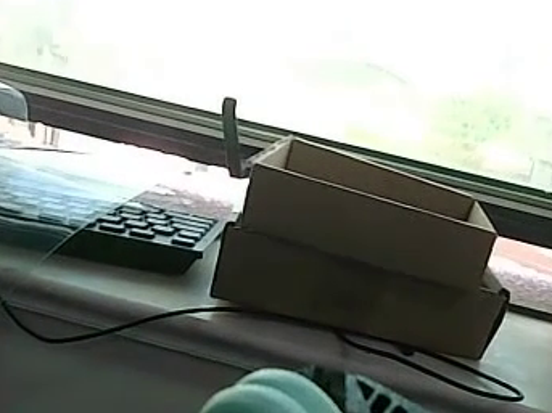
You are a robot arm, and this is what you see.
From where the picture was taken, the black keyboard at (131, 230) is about 56.0cm away.
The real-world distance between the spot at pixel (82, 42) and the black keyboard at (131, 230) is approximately 52.2cm.
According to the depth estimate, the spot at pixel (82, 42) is 100.7cm from the camera.
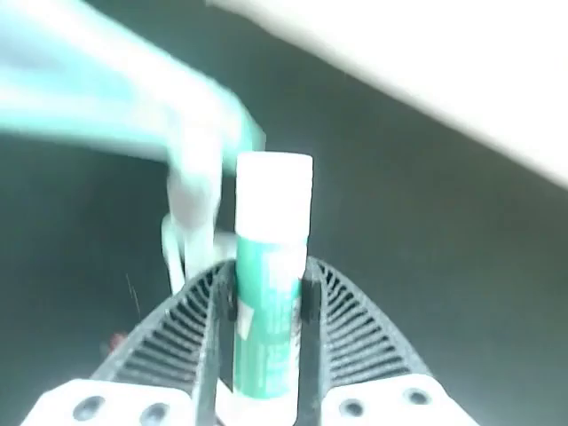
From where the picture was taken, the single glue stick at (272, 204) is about 12.3cm away.
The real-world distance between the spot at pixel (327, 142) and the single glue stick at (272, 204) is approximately 27.9cm.
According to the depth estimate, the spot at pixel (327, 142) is 39.1cm from the camera.
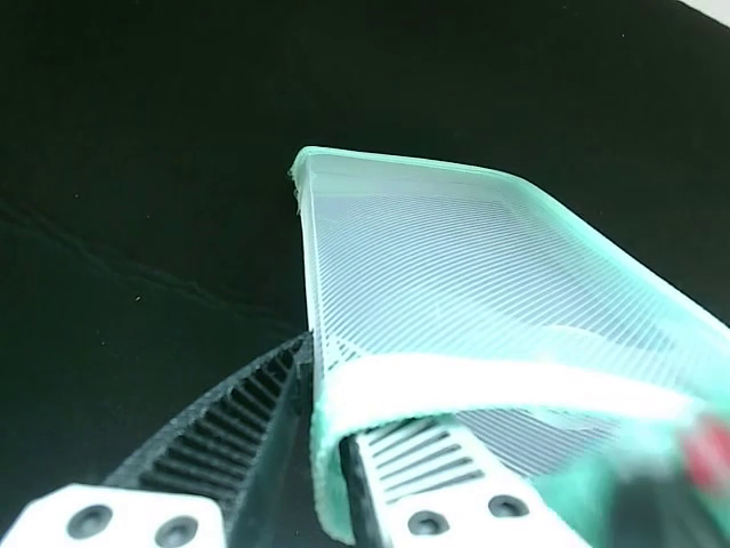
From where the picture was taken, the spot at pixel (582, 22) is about 29.9cm away.
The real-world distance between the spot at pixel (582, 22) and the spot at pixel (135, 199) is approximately 26.6cm.
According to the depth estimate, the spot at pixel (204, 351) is 26.1cm from the camera.
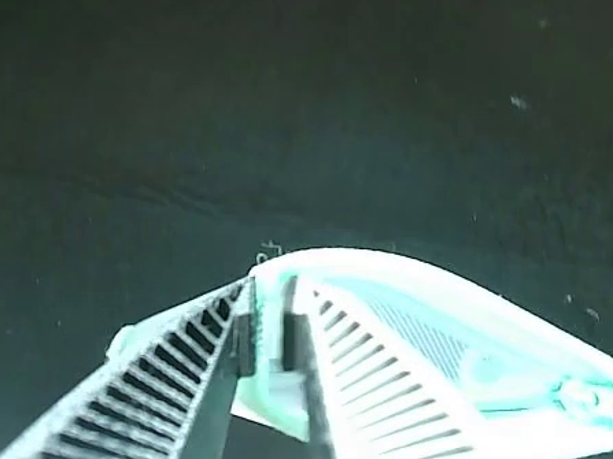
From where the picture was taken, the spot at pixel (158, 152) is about 30.4cm away.
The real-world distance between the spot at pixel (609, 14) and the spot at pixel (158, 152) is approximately 22.6cm.
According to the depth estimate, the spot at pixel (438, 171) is 29.8cm from the camera.
